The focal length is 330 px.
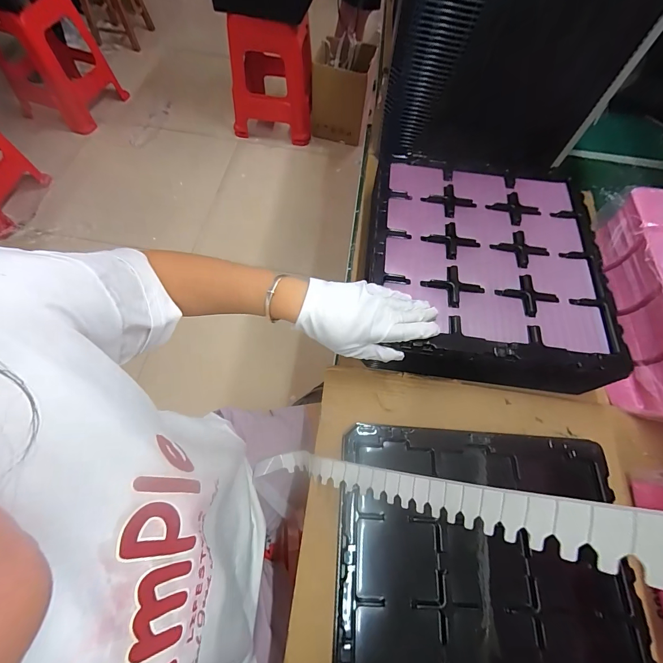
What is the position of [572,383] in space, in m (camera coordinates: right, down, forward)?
(0.332, 0.071, 0.459)

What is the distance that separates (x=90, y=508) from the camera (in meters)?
0.209

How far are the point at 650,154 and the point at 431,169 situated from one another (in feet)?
2.006

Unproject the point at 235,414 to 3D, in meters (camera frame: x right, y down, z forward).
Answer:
(-0.163, 0.141, 0.563)

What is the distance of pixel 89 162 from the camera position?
1.650 metres

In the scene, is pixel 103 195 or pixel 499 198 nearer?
pixel 499 198

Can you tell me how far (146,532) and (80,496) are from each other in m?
0.056

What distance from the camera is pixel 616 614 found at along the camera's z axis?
1.191ft

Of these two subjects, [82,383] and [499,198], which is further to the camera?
[499,198]

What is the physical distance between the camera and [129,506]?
231 mm

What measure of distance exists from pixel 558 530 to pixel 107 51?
2623 mm

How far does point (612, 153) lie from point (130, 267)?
3.224 ft

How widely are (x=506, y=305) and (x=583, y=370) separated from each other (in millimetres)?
121

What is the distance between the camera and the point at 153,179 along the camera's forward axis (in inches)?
67.37

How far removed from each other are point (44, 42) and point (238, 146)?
79.0cm

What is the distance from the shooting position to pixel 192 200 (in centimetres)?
179.9

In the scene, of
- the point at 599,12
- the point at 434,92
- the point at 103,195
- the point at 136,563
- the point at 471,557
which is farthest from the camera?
the point at 103,195

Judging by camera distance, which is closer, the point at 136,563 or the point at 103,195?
the point at 136,563

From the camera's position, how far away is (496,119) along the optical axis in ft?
1.857

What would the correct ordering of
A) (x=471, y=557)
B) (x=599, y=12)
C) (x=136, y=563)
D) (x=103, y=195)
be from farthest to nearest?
1. (x=103, y=195)
2. (x=599, y=12)
3. (x=471, y=557)
4. (x=136, y=563)

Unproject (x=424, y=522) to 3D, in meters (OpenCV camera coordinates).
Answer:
(0.109, 0.224, 0.390)

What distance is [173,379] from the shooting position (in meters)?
1.193

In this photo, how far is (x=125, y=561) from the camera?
219 mm
